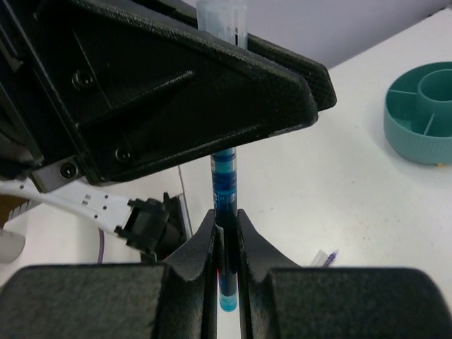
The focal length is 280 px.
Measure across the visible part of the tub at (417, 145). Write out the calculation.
Real span ≈ 15.4 cm
Edges: (417, 67), (417, 162)
Apparent span = 162 - 67 = 95 px
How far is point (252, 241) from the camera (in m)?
0.097
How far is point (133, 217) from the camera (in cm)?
45.6
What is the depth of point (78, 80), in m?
0.095
